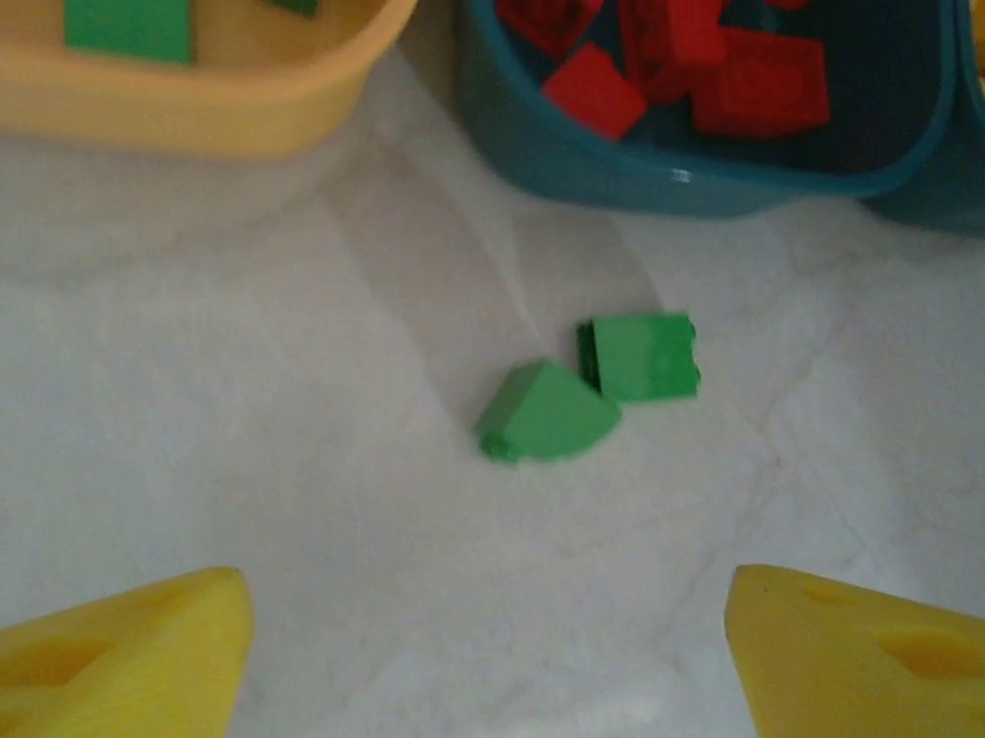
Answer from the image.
Query: Reading this image like a line of English text, which would you reach first, the green brick at 145,29 or the green lego at 545,414?
A. the green lego
B. the green brick
Result: B
Query: When the wrist drifts right in the image from above the green brick at 145,29, is it going away from or toward the green lego at 545,414?
A. away from
B. toward
Result: B
